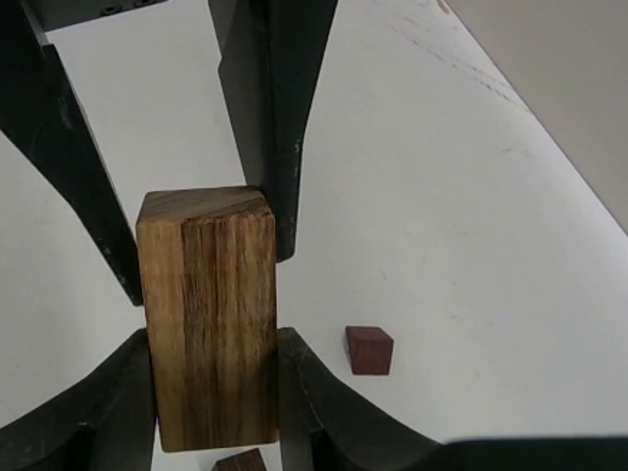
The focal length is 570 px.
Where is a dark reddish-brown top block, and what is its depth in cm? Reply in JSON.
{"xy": [369, 342], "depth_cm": 42.5}
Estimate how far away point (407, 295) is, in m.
0.474
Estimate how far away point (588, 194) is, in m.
0.572
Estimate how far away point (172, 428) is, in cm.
14.5
